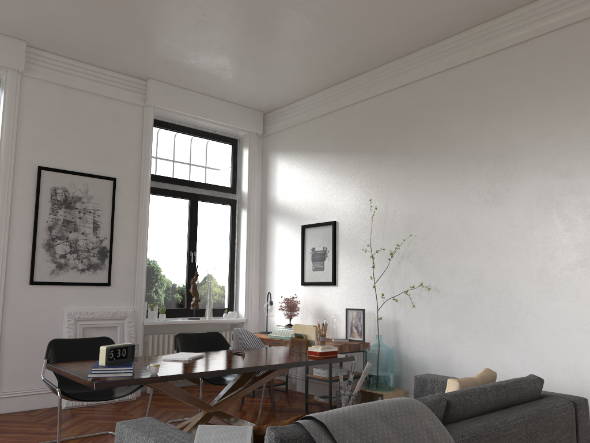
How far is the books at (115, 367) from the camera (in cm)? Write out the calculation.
Endpoints: (93, 365), (133, 366)
Real size: about 26.7 cm
Size in pixels = sqrt((133 - 93)^2 + (366 - 365)^2) = 40 px
Focal length: about 510 px
Distance = focal length * real size / size in pixels = 510 * 26.7 / 40 = 340.4 cm
